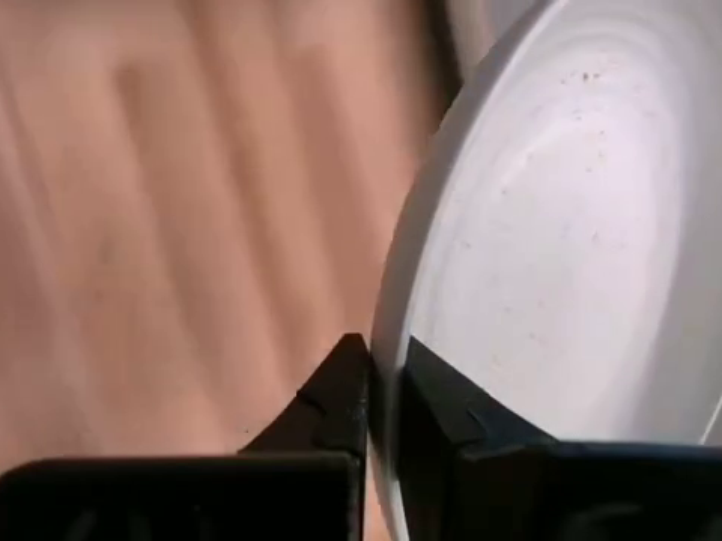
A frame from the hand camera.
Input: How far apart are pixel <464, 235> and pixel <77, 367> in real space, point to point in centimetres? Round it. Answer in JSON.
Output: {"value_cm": 20}
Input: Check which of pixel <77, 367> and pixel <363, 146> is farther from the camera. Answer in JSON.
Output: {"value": "pixel <363, 146>"}
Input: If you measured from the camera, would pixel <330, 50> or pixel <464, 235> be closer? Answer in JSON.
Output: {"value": "pixel <464, 235>"}
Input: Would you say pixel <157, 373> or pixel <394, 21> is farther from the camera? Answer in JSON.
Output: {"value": "pixel <394, 21>"}
